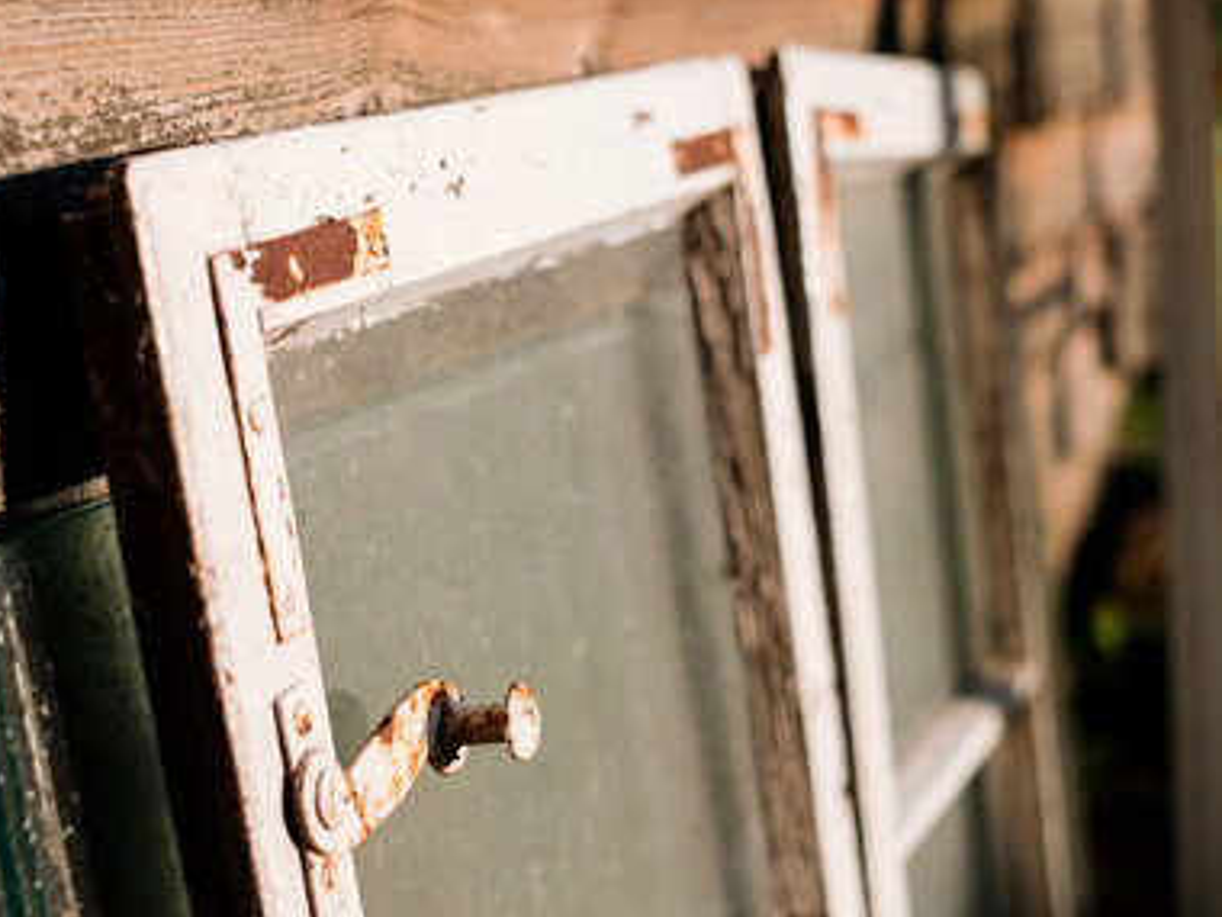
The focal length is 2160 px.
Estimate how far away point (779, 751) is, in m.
0.854
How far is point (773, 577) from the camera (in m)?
0.837
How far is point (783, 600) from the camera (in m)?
0.836
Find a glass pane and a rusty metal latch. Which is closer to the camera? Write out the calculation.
Glass pane: at (905, 442), depth ≈ 113.2 cm
Rusty metal latch: at (393, 757), depth ≈ 57.3 cm
Depths: 57.3 < 113.2
Answer: rusty metal latch
